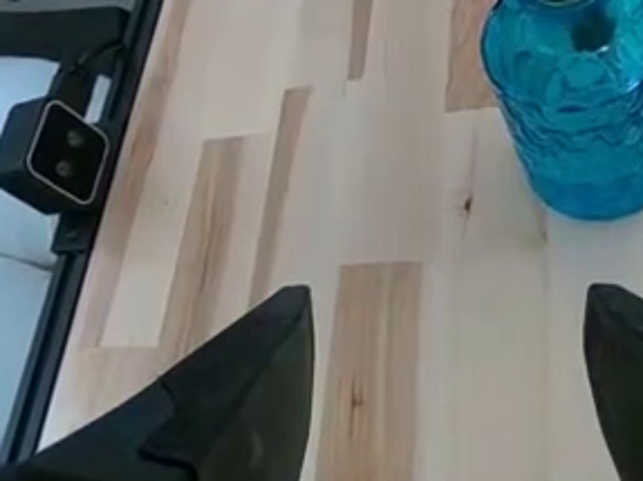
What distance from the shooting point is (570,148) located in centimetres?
23.7

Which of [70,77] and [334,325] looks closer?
[334,325]

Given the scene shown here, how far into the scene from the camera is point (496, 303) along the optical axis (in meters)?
0.290

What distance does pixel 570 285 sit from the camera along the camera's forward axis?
279mm

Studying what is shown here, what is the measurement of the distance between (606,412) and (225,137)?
317 mm

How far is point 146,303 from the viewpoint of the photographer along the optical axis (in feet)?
1.197

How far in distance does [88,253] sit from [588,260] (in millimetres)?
255

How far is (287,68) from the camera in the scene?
39.1cm

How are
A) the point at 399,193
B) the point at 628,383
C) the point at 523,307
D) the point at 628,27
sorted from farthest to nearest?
1. the point at 399,193
2. the point at 523,307
3. the point at 628,27
4. the point at 628,383

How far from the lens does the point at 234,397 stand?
0.072m

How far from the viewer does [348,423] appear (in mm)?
296

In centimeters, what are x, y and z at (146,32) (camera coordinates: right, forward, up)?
(-10.7, 45.3, 13.0)

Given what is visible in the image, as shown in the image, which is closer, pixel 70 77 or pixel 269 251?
pixel 269 251

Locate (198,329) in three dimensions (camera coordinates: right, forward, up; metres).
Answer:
(-0.056, 0.346, -0.041)

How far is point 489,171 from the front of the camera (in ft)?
1.031

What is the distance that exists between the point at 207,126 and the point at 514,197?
17.8 cm

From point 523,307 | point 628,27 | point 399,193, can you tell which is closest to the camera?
point 628,27

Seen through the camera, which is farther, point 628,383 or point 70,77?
point 70,77

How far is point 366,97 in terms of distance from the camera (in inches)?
14.19

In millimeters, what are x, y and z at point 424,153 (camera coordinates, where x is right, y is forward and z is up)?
(48, 332, 41)

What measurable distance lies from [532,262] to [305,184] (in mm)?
118

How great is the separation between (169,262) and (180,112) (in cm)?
9.3

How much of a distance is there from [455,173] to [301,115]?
9.4 centimetres
